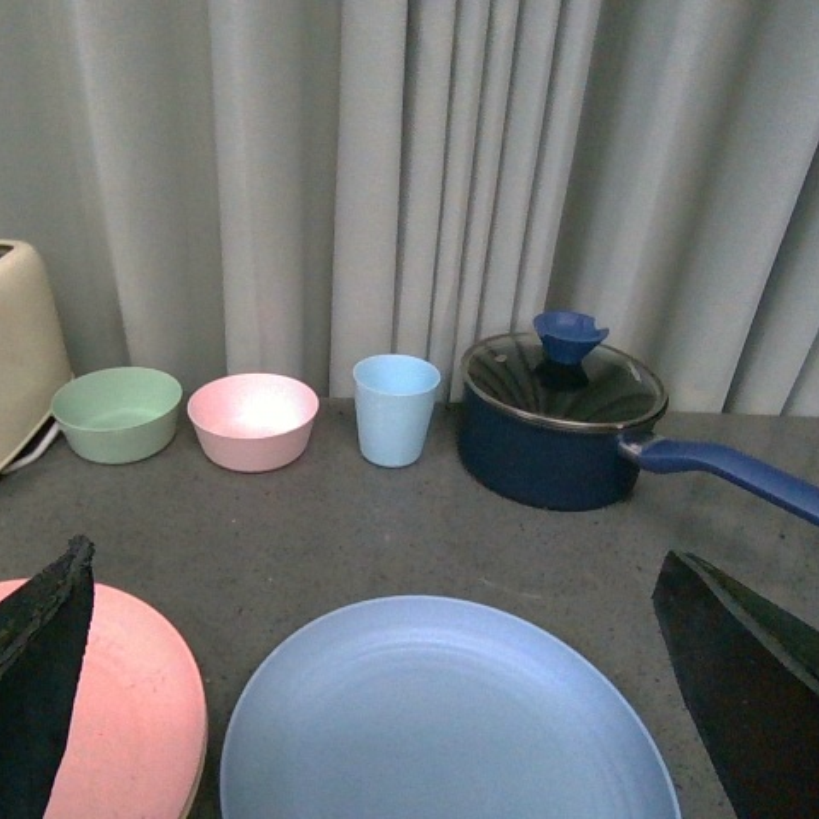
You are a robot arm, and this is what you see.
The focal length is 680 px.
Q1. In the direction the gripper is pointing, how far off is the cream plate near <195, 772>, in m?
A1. The cream plate near <195, 772>: 0.125 metres.

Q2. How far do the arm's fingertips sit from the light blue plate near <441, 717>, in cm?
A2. 33.0 centimetres, roughly.

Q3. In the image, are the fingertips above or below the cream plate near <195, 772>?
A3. In the image, the fingertips are above the cream plate near <195, 772>.

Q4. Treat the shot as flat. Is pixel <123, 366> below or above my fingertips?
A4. In the shot, pixel <123, 366> is above the fingertips.

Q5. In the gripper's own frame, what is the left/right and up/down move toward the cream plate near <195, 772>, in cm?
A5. The sideways and vertical offset from the gripper's axis to the cream plate near <195, 772> is 6.7 centimetres left and 24.8 centimetres down.

